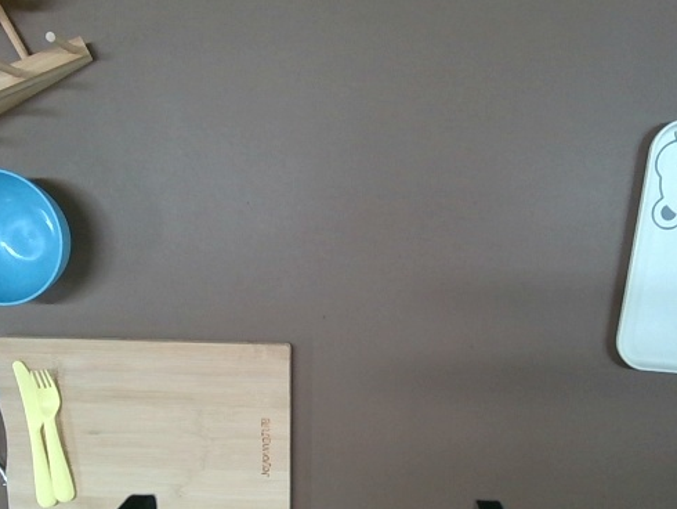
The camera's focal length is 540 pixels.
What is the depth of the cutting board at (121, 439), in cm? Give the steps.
Actual size ≈ 32.3 cm
Opposite edges: (8, 437), (289, 444)
Size in the image = √((289 - 8)² + (444 - 437)²) = 281 px
Distance = focal length · actual size / size in the image = 540 · 32.3 / 281 = 62.1 cm
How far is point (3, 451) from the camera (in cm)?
62.0
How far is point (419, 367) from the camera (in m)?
0.601
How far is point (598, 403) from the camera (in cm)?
60.6
